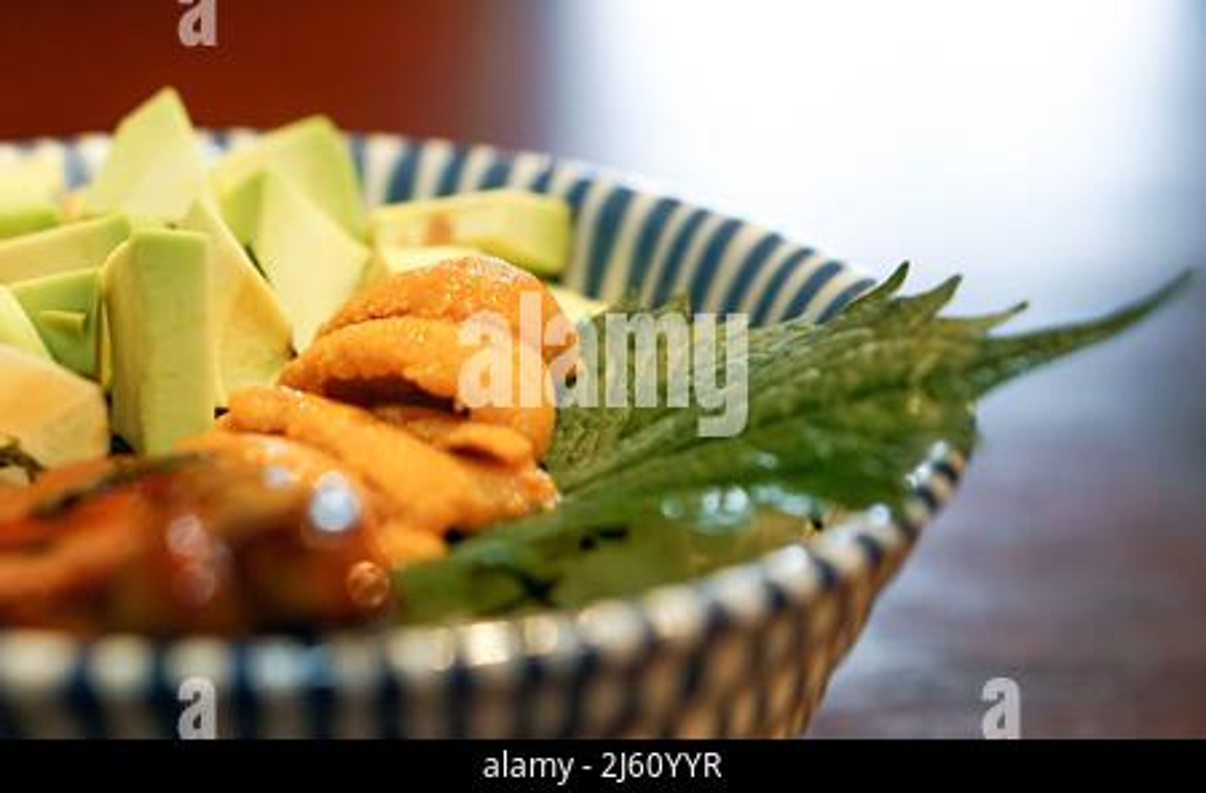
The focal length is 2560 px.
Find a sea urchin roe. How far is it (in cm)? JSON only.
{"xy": [395, 462], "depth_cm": 24.0}
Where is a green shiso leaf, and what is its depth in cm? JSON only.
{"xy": [757, 475], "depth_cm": 23.8}
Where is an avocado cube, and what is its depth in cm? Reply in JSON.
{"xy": [162, 338], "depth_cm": 27.0}
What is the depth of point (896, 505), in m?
0.232
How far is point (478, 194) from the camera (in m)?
0.359
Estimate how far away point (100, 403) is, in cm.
27.6
